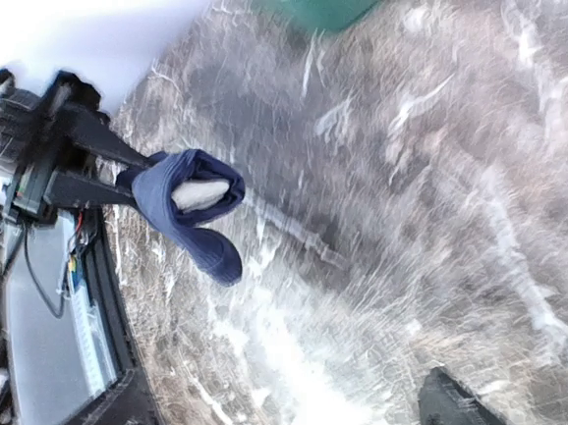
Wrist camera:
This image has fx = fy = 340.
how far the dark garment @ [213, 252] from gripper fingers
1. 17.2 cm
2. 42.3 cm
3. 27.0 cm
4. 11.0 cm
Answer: 4
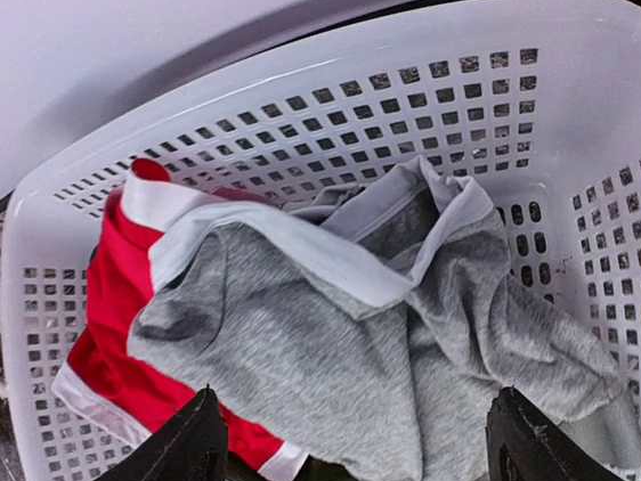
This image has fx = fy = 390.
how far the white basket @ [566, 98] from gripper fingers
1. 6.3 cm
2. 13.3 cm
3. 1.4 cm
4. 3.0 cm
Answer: 2
